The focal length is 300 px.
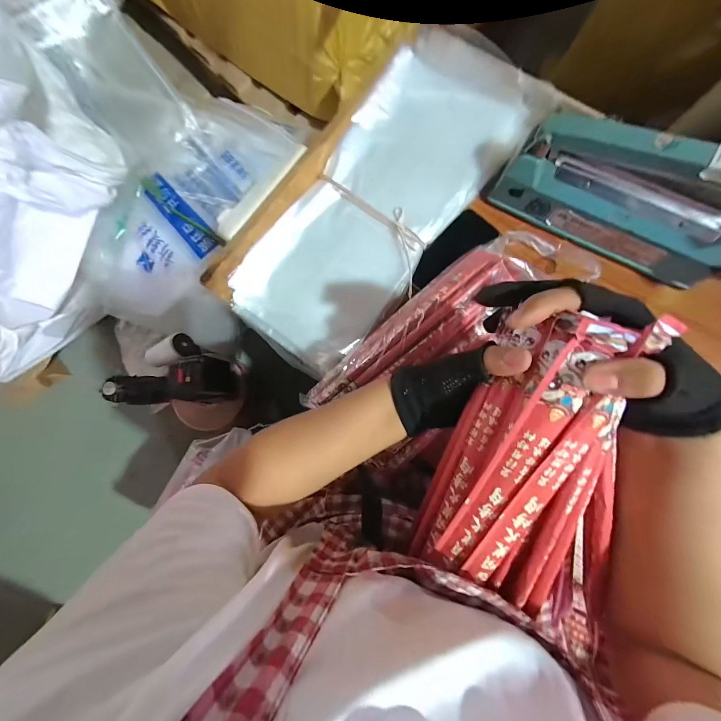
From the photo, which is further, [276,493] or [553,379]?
[276,493]

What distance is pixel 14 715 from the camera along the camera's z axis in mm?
109

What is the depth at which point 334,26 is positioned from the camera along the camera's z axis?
67.6 cm

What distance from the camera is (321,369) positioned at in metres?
0.458

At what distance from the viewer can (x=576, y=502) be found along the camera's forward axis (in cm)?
22.2

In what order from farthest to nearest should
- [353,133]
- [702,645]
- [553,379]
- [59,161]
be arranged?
[59,161]
[353,133]
[702,645]
[553,379]

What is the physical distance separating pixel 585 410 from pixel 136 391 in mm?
781

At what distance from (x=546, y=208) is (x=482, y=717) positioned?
52.7 cm

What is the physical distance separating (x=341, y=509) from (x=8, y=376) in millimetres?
998

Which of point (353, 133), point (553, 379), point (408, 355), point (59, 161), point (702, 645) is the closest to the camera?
point (553, 379)

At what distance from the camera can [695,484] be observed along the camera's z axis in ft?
0.706

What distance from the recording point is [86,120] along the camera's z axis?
696 millimetres

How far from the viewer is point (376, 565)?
229mm

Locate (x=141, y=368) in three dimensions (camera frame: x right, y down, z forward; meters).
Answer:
(-0.632, 0.022, 0.876)

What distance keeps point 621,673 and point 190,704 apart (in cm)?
32.2

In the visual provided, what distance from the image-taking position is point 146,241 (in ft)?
2.284

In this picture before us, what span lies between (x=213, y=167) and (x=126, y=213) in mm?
261

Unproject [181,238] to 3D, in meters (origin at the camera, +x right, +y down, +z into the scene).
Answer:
(-0.395, -0.269, 0.673)

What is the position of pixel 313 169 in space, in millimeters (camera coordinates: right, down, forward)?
(-72, -294, 470)

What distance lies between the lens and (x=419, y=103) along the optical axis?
1.536 feet

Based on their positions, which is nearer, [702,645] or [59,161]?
[702,645]

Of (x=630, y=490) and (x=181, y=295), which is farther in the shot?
(x=181, y=295)

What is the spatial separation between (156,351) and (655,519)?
2.724 ft
